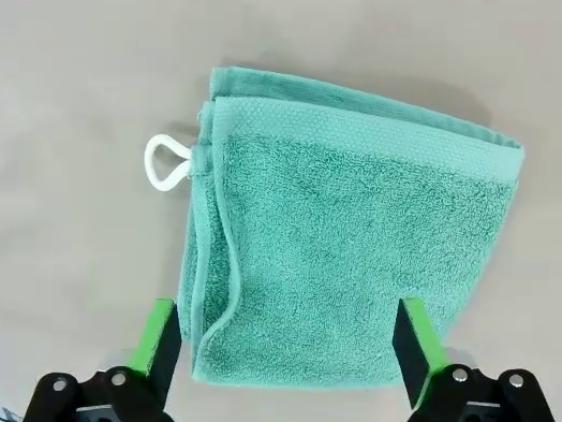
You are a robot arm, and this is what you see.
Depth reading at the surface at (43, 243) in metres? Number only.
0.233
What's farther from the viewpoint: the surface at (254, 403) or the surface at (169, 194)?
surface at (254, 403)
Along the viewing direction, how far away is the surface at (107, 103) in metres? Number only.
0.195
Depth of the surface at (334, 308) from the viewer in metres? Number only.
0.215
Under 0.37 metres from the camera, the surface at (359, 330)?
Yes
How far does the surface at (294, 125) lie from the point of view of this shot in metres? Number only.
0.169
